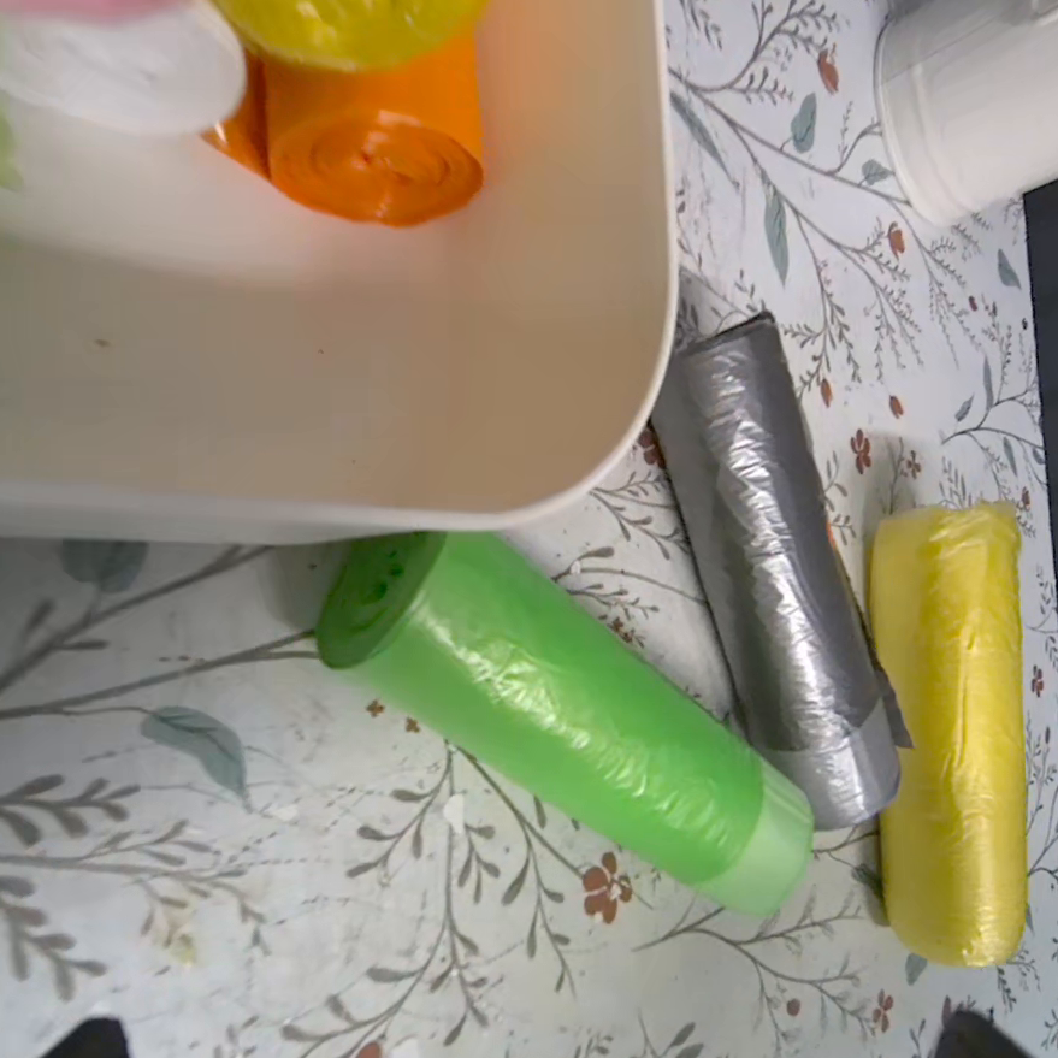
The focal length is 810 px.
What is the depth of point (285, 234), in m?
0.177
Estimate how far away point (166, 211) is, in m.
0.161
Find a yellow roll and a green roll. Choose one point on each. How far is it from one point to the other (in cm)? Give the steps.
Yellow roll: pixel (946, 586), depth ≈ 29.7 cm
Green roll: pixel (448, 621), depth ≈ 15.4 cm
Offset in the image plane ≈ 17.0 cm
Depth offset = 29.7 − 15.4 = 14.3 cm
Total distance = √(offset in the image plane² + depth offset²) = √(17.0² + 14.3²) = 22.2 cm
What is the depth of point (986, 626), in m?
0.295
